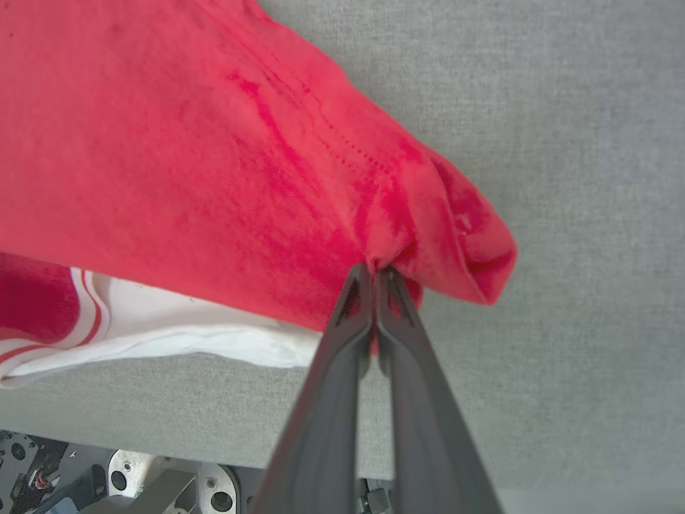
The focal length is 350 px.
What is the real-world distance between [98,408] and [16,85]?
17.1 cm

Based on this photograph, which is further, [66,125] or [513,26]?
[66,125]

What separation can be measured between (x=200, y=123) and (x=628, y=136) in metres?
0.176

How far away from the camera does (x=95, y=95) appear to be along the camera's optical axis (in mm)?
162

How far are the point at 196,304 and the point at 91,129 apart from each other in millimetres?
92

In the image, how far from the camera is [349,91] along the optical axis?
13.2cm

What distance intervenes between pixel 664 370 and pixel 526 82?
13.8 cm

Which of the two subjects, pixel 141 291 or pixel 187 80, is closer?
pixel 187 80

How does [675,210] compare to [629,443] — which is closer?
[675,210]

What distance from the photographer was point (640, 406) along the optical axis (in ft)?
0.473

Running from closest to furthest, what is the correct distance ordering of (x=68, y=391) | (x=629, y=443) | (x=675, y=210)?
1. (x=675, y=210)
2. (x=629, y=443)
3. (x=68, y=391)

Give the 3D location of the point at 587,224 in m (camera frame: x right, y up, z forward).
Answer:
(0.100, 0.013, 0.133)

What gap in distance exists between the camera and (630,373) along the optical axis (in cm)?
14.2

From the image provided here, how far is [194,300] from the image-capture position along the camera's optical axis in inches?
6.74

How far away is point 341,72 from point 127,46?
0.098 meters

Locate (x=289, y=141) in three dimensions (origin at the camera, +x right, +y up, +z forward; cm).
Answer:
(-2.1, 4.7, 14.3)

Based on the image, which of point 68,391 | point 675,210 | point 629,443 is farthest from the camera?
point 68,391

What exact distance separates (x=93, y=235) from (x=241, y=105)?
3.66 inches

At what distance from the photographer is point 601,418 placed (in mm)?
148

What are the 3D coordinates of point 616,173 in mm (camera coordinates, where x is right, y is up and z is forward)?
(109, 33, 129)

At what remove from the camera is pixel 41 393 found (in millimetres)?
207

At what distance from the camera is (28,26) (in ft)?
0.549

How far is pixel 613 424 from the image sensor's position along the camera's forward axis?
148mm
